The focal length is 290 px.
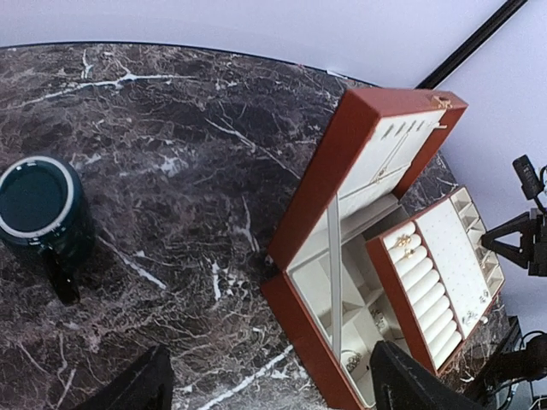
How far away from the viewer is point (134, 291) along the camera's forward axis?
0.253 meters

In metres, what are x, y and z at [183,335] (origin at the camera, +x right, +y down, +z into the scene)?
(-0.079, 0.123, 0.255)

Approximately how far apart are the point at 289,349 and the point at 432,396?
0.262m

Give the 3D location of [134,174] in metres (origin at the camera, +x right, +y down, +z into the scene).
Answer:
(-0.147, -0.035, 0.305)

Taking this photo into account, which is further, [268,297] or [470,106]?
[470,106]

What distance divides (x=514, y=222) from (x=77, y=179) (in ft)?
1.567

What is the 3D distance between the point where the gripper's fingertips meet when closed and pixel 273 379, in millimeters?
217

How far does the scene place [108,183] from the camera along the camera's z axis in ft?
0.941

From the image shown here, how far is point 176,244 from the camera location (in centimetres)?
29.3

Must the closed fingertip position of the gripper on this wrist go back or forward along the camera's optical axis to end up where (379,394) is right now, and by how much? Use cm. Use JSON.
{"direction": "back", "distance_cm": 2.1}

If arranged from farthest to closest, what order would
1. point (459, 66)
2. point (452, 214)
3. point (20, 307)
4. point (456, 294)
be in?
point (459, 66) → point (452, 214) → point (456, 294) → point (20, 307)

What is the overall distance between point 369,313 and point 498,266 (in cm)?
20.4

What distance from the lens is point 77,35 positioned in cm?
35.5

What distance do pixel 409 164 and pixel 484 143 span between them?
1.707 feet

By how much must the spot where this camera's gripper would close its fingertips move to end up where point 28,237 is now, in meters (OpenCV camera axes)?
(-0.168, -0.032, 0.064)

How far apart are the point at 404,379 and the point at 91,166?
13.13 inches

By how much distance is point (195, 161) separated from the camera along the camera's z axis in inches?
13.70

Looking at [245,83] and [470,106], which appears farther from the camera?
[470,106]

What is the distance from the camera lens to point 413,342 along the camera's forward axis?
0.239 m

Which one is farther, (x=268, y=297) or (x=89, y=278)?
(x=268, y=297)

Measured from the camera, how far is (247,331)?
0.283m

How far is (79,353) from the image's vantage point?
203mm

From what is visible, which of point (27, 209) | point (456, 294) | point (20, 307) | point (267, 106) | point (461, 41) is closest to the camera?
point (27, 209)

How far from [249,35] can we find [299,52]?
4.91 inches

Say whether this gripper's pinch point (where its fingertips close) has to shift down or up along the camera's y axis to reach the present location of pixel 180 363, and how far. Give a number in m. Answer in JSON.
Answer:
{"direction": "down", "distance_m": 0.093}

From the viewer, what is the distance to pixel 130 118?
13.11 inches

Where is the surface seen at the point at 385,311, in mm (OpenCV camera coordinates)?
(148, 131, 331)
